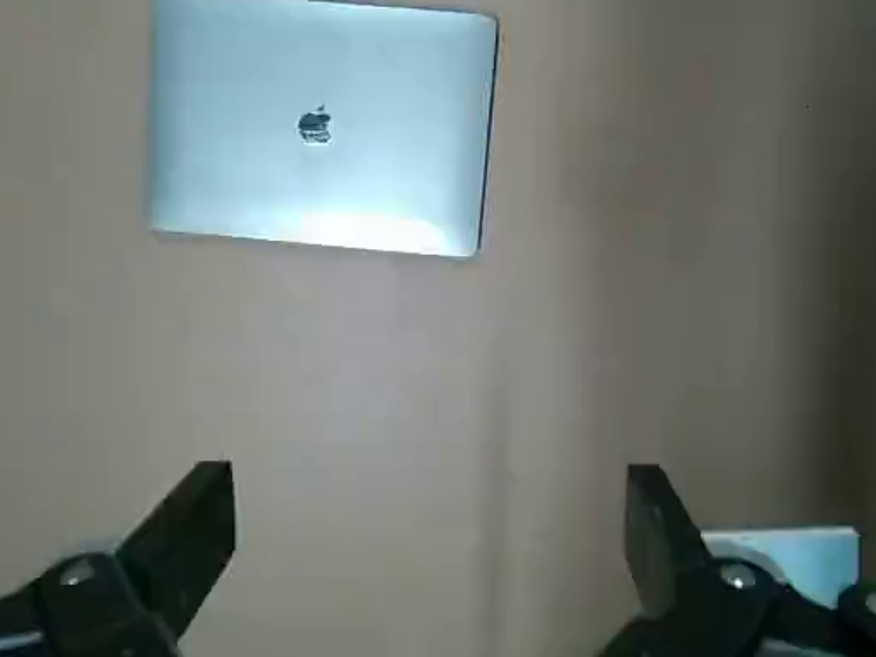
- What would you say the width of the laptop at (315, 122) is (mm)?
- About 214 millimetres.
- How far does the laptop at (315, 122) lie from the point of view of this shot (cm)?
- About 59.5 centimetres.
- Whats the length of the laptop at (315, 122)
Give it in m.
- About 0.305 metres.
